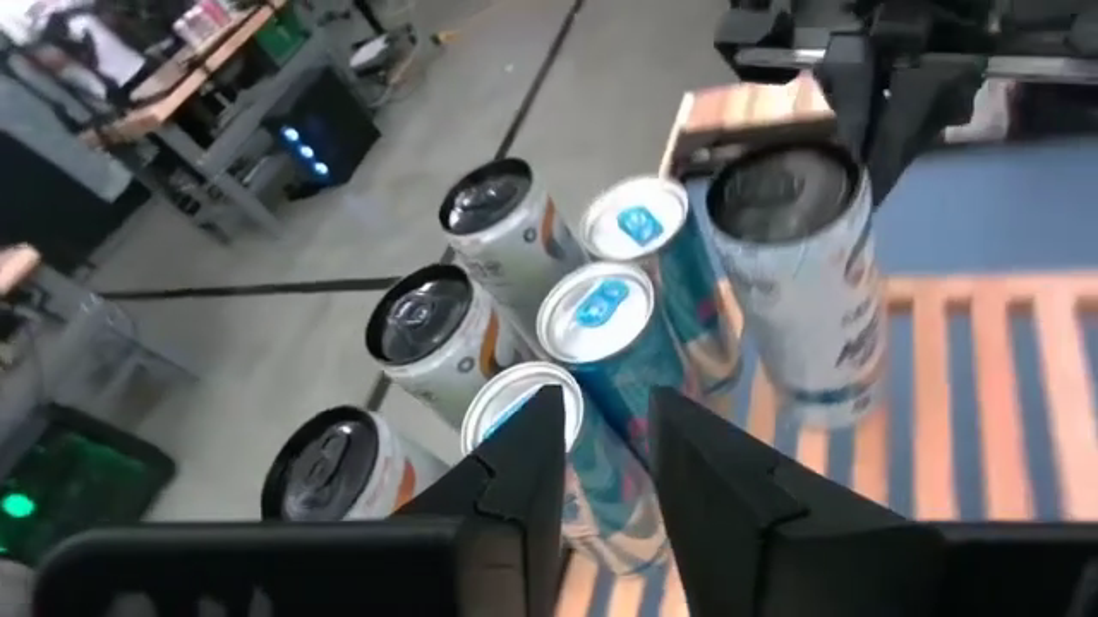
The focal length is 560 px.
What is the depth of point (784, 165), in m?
0.209
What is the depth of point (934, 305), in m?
0.325
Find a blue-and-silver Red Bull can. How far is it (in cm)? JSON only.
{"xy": [639, 223], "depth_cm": 24.6}
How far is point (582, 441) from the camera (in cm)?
20.7
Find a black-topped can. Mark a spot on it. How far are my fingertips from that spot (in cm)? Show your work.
Where the fingertips would meet: at (606, 411), depth ≈ 11.0 cm
Black-topped can: at (443, 343), depth ≈ 22.3 cm
Forward = object depth - fingertip depth = 22.3 - 11.0 = 11.3 cm
Right of the fingertips ≈ -5.5 cm
Down from the fingertips ≈ -0.7 cm
Total distance = sqrt(forward^2 + right^2 + down^2) = sqrt(11.3^2 + (-5.5)^2 + (-0.7)^2) = 12.6 cm
